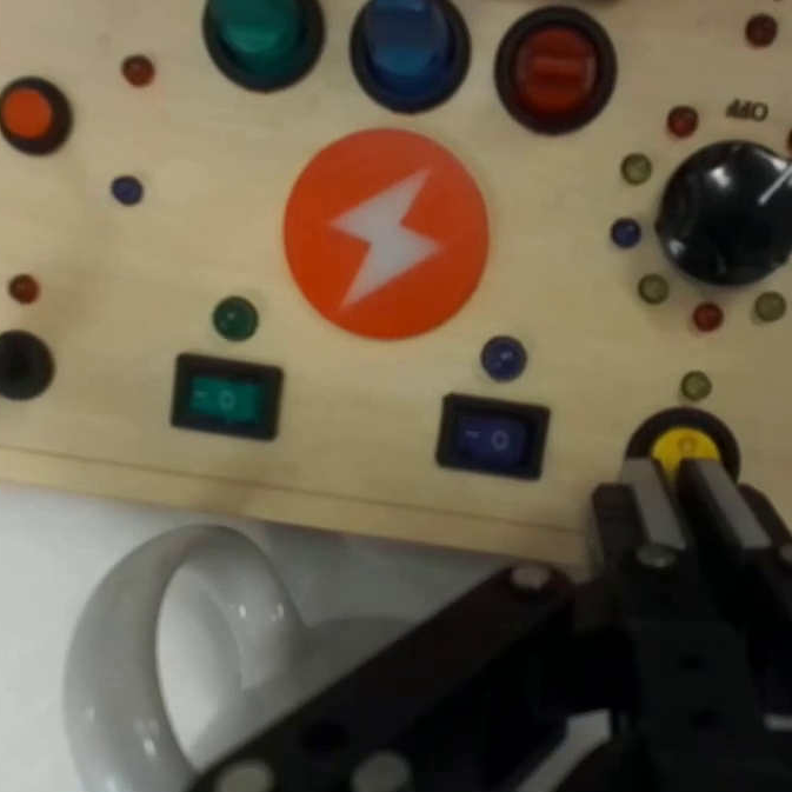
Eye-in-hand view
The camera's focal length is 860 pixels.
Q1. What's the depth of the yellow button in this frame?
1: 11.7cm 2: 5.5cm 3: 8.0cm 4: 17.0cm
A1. 4

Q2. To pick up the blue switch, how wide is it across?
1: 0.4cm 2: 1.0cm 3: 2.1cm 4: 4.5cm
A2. 3

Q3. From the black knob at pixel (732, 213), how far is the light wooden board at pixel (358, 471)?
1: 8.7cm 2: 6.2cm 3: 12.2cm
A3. 1

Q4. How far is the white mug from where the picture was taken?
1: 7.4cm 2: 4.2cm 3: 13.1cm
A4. 3

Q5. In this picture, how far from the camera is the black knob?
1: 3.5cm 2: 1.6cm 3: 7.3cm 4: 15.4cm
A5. 4

